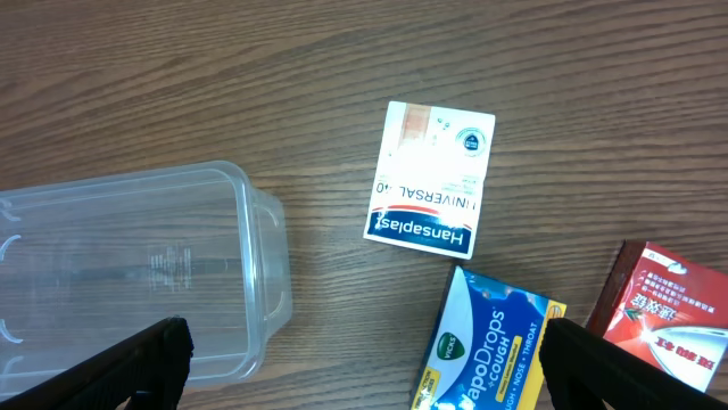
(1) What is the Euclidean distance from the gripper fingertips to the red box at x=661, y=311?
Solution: Estimated at 259 millimeters.
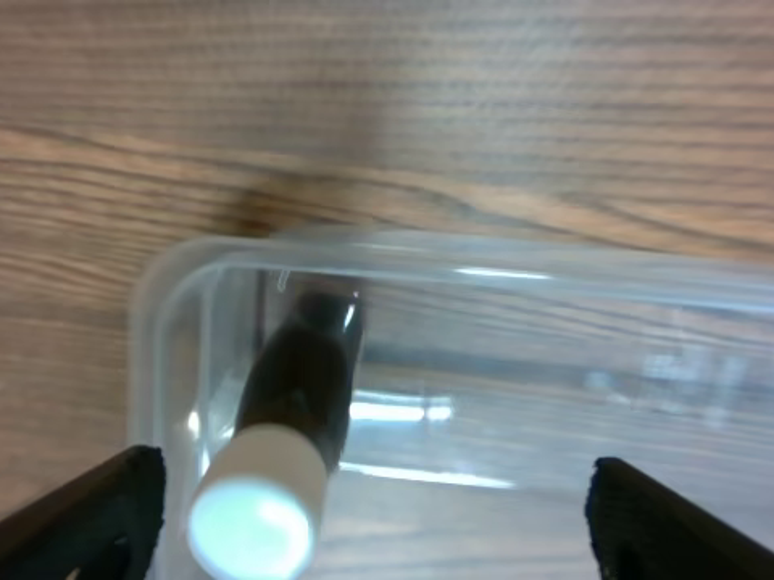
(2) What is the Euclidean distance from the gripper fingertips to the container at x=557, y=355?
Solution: Estimated at 154 millimeters.
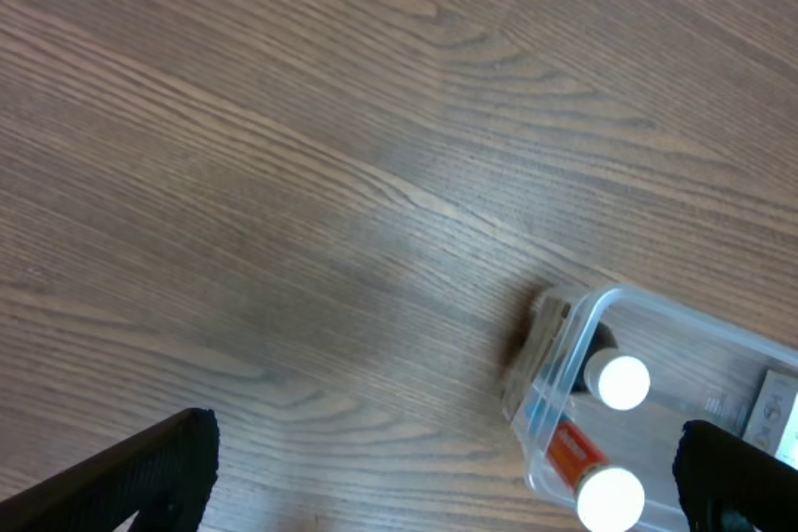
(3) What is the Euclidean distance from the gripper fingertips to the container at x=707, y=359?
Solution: Estimated at 371 millimeters.
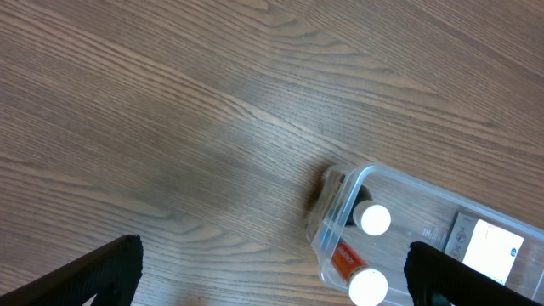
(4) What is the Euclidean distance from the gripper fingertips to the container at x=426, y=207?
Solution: Estimated at 374 millimeters.
